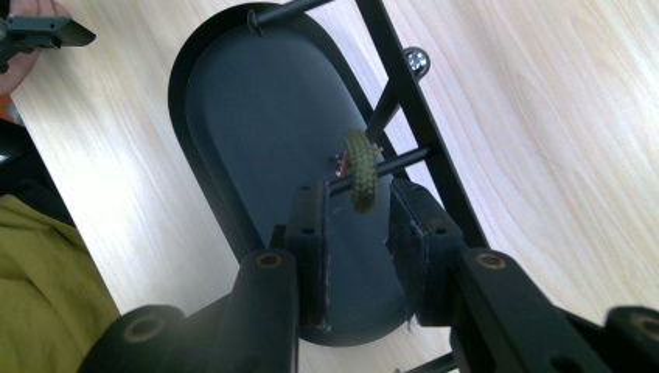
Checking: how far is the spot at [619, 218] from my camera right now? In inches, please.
11.7 in
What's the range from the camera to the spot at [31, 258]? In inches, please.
13.5 in
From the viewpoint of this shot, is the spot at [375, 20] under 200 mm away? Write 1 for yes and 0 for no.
1
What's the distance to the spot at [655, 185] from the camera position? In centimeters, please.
29.4 cm
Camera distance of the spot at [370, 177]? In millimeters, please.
100 mm
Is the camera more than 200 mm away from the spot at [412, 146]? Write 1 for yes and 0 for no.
1
